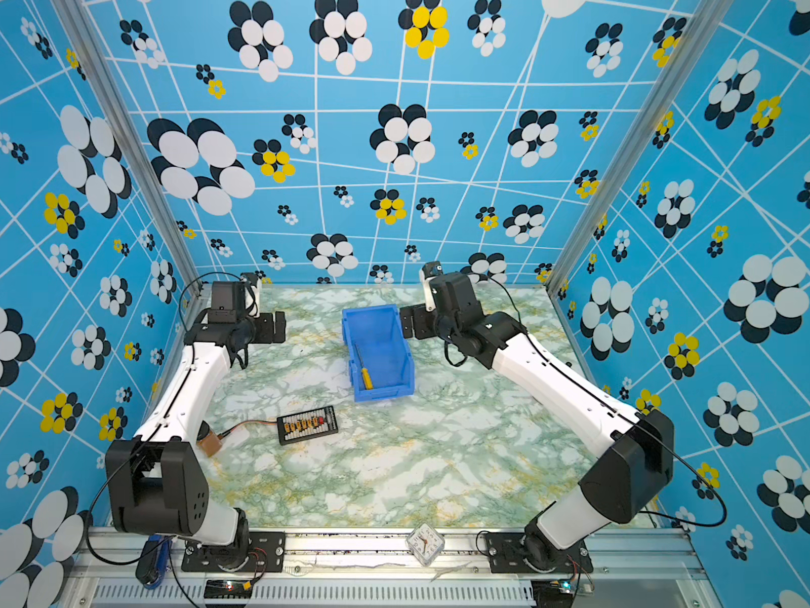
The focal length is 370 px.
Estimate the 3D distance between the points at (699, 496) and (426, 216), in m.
0.868
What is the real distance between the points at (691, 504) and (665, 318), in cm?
38.8
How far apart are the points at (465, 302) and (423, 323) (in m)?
0.139
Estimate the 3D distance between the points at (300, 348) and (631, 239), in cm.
89.5
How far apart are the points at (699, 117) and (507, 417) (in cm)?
73.8
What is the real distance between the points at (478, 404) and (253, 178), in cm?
83.2
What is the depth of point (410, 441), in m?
0.900
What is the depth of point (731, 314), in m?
0.674
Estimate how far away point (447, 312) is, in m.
0.629
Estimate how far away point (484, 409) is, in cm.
95.5
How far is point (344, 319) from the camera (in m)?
0.998
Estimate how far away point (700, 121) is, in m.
0.731
